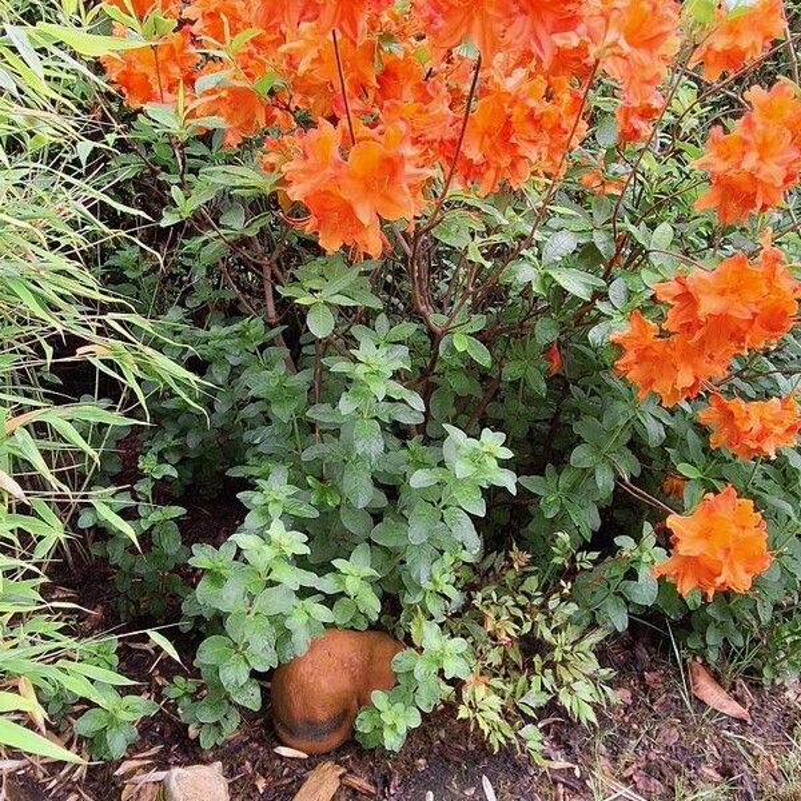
Operator: is the wood chip seen at 714,693 thinner than 0.04ft across
Yes or no?
Robot: no
Operator: The orange flower cluster seen at 709,325 or the green leaf seen at 86,40: which one's larger?
Robot: I'd go with the orange flower cluster.
Operator: More than 0.11ft wide: is that true of the green leaf seen at 86,40? Yes or no?
Robot: no
Operator: Check whether the width of the orange flower seen at 354,186 is under 0.2ft. Yes or no?
Robot: no
Operator: For this image, determine the depth of the gray stone. No need to be exact.
Robot: 4ft, roughly.
Operator: Camera-wise, the green leaf seen at 86,40 or the wood chip seen at 714,693, which is closer?
Robot: The green leaf, I think.
